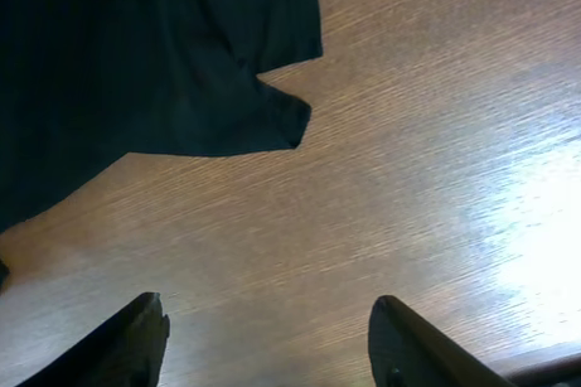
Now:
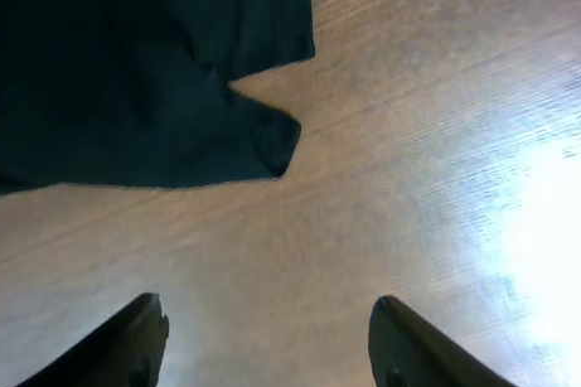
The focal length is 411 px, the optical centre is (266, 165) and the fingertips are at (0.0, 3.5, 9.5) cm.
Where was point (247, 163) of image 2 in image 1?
[270, 137]
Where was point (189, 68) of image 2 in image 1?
[228, 64]
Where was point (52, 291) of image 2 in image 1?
[109, 246]
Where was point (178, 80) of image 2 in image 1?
[218, 72]
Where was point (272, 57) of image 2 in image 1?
[291, 56]
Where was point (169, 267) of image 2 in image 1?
[204, 224]
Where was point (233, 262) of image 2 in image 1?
[256, 220]
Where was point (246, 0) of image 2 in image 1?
[271, 13]
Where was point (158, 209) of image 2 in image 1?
[198, 175]
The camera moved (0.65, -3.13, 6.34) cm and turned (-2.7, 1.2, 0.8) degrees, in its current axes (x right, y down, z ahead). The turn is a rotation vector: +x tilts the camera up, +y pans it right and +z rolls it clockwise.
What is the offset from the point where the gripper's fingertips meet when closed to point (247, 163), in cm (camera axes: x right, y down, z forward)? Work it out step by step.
Match in image 1: (270, 137)
Lens distortion: small
With the camera's turn undone = (270, 137) rotated by (2.7, -1.2, -0.8) degrees = (261, 117)
Disparity in y = 117 − 163 = -46 px
Pixels from centre = 117 − 165 = -48 px
Depth = (focal length × move down − pixels from centre × move ahead) ÷ disparity = (411 × (-3.13) − (-48) × 6.34) ÷ (-46) = (-1286.43 − (-304.32)) ÷ (-46) = -982.11 ÷ (-46) = 21.4 cm
Right of the camera = (x − centre x) × depth ÷ focal length = (247 − 266) × 21.4 ÷ 411 = -1.0 cm
Down from the camera = (y − centre y) × depth ÷ focal length = (163 − 165) × 21.4 ÷ 411 = -0.1 cm
From the fingertips = (right, down, depth) − fingertips = (-1.0, -0.1, 21.4) − (0.0, 3.5, 9.5) = (-1.0, -3.6, 11.9) cm
Would closing now pinch that exact spot? no
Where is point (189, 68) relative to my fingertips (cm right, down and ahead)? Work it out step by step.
Match in image 1: (228, 64)
Lens distortion: small
With the camera's turn undone = (228, 64) rotated by (2.7, -1.2, -0.8) degrees = (217, 44)
Disparity in x = 217 − 189 = 28 px
Pixels from centre = 217 − 266 = -49 px
Depth = (focal length × move right − pixels from centre × move ahead) ÷ disparity = (411 × 0.65 − (-49) × 6.34) ÷ 28 = (267.15 − (-310.66)) ÷ 28 = 577.81 ÷ 28 = 20.6 cm
Right of the camera = (x − centre x) × depth ÷ focal length = (189 − 266) × 20.6 ÷ 411 = -3.9 cm
Down from the camera = (y − centre y) × depth ÷ focal length = (68 − 165) × 20.6 ÷ 411 = -4.9 cm
From the fingertips = (right, down, depth) − fingertips = (-3.9, -4.9, 20.6) − (0.0, 3.5, 9.5) = (-3.9, -8.4, 11.1) cm
Would closing now pinch that exact spot? no
